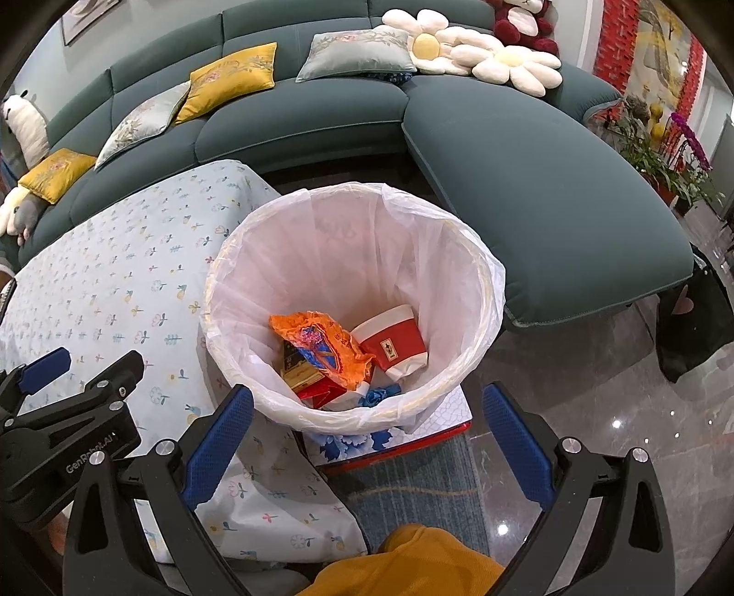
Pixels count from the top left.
1. What's the straight distance from the surface at <430, 107> over to the surface at <147, 429>?
around 90.2 cm
2. I'd like the distance from the camera to the surface at <197, 227>.
around 31.5 cm
3. What is the depth value of the surface at <218, 282>?
around 22.8 cm
4. Tell me the distance between the surface at <259, 146> and the surface at <395, 388>.
around 81.3 cm
5. Please tell me the depth of the surface at <430, 107> as seen from the camera.
around 64.6 cm
6. How far away from the viewer does the surface at <395, 388> sit?
around 36.7 cm
7. What depth would a depth sensor at the camera report for the surface at <259, 146>?
around 74.1 cm
